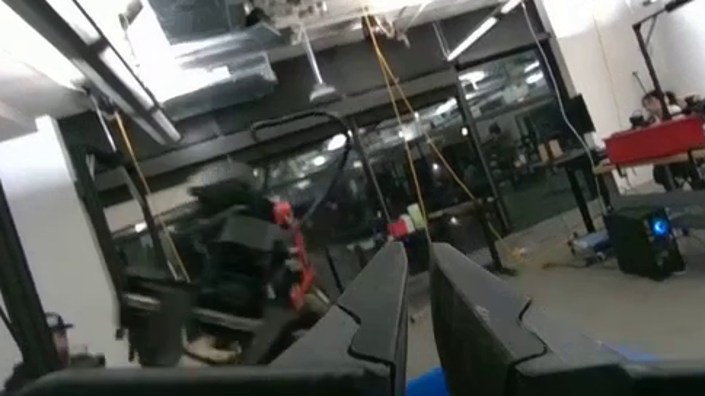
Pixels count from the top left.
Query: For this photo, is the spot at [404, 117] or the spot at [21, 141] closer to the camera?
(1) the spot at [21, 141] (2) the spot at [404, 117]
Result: 1
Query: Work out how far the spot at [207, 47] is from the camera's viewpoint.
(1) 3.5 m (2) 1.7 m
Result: 1
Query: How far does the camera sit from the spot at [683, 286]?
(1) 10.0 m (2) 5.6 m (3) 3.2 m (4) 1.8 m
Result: 3
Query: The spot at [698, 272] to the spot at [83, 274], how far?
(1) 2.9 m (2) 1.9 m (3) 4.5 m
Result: 3
